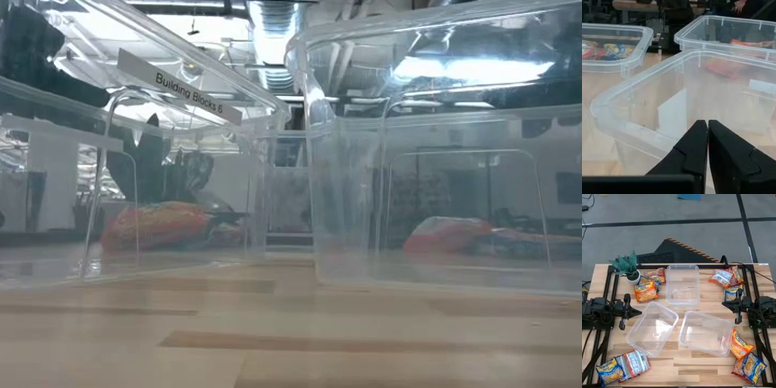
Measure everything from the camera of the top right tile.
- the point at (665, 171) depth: 6.1 centimeters
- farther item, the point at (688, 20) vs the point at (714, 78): the point at (688, 20)
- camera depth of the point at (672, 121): 29.3 centimeters
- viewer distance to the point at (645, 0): 55.0 centimeters
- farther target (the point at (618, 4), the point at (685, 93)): the point at (618, 4)
